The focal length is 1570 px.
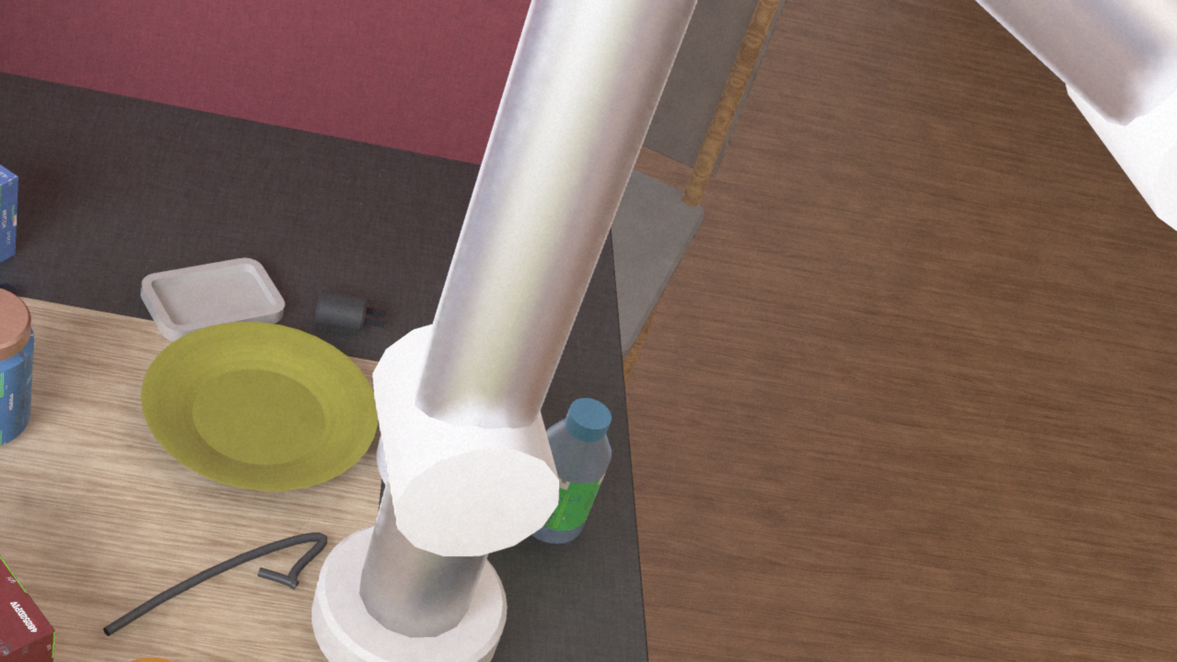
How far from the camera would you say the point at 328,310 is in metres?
1.232

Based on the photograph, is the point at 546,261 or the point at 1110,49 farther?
the point at 546,261

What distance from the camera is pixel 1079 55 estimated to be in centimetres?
74.4

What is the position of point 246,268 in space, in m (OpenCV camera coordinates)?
(-0.274, -0.051, 1.260)

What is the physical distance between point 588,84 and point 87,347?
0.581m

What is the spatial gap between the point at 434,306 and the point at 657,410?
1428mm

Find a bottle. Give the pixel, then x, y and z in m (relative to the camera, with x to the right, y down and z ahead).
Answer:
[577,467], at (-0.008, 0.095, 1.092)

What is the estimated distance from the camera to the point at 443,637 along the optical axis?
101.1 cm

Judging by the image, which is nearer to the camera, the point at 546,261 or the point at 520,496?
the point at 546,261

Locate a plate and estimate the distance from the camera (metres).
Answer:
(259, 405), 1.158 metres

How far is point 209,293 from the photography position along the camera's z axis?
1.232m

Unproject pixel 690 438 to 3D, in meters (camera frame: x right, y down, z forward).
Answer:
(0.172, 0.182, 2.667)

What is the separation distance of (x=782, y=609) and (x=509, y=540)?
157.9cm

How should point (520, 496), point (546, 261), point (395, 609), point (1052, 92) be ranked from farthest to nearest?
point (1052, 92) > point (395, 609) > point (520, 496) > point (546, 261)

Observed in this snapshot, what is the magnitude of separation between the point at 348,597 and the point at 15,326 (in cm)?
27.9

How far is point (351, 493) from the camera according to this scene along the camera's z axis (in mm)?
1126

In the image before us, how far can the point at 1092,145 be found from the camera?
381.2 centimetres

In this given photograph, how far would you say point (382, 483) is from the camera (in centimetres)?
114.1

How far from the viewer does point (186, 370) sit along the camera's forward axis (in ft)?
3.788
